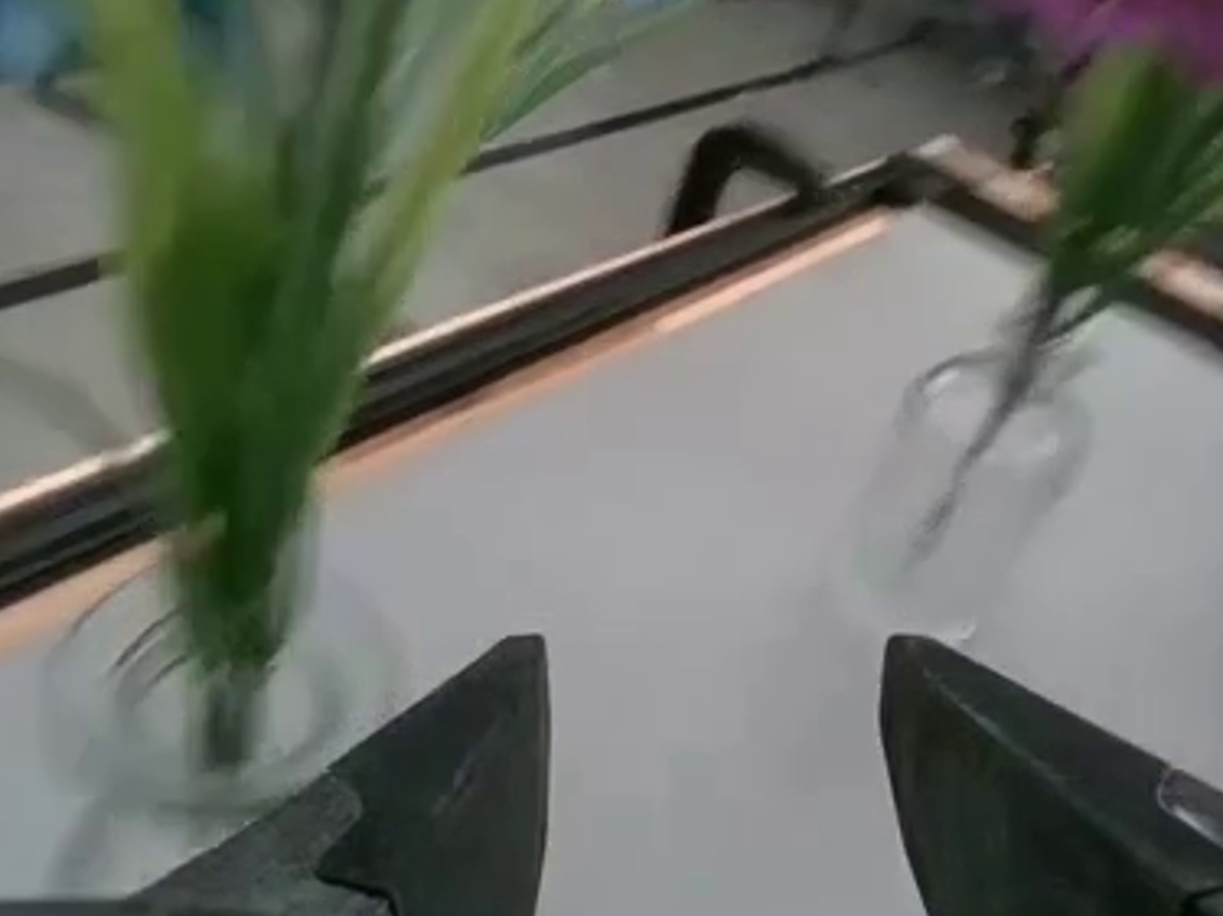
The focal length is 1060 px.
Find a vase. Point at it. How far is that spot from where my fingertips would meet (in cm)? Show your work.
Where the fingertips would meet: pixel (718, 690), depth: about 11.0 cm
Vase: pixel (960, 497), depth: about 36.9 cm
Forward = object depth - fingertip depth = 36.9 - 11.0 = 25.9 cm
Right of the fingertips: about 10.8 cm
Down from the fingertips: about -2.2 cm
Straight-line distance = sqrt(forward^2 + right^2 + down^2) = sqrt(25.9^2 + 10.8^2 + (-2.2)^2) = 28.1 cm
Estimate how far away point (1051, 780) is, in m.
0.073
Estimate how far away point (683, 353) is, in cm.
53.1
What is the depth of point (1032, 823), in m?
0.075
